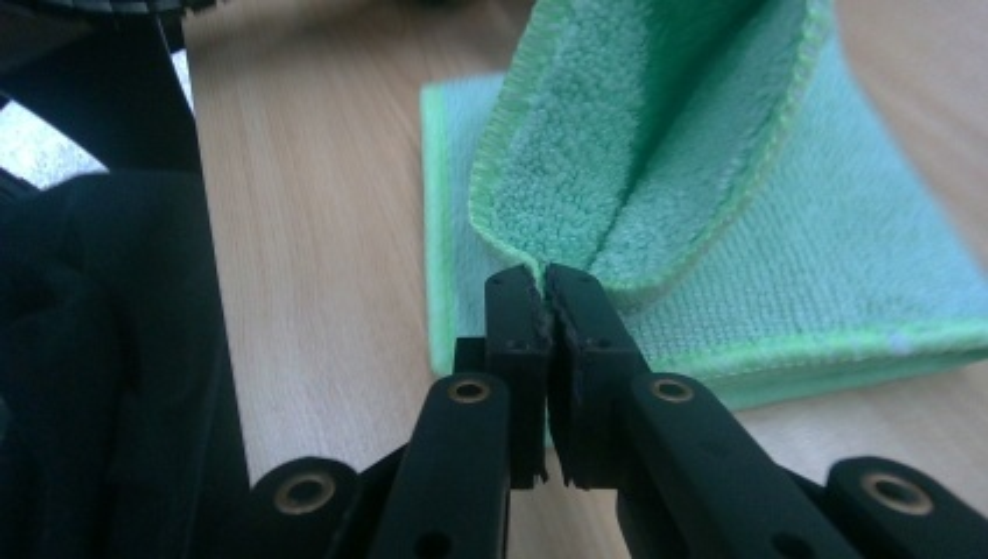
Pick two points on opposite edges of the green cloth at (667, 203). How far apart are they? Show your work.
Actual span ≈ 14.6 cm
Edge pixels: (427, 203), (933, 203)
Span in the image = 933 − 427 = 506 px
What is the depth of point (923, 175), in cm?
14.1
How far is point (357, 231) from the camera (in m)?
0.178
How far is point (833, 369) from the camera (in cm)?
11.1
